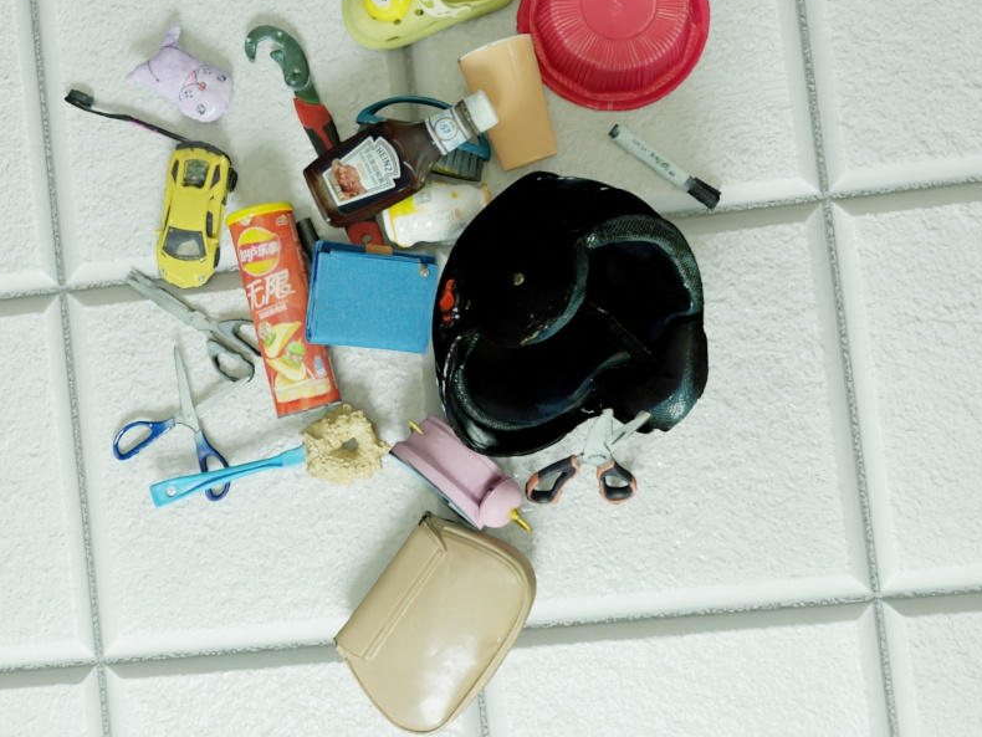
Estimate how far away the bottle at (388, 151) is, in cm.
111.6
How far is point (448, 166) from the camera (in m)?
1.14
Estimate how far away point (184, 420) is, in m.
1.20
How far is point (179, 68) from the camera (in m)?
1.18
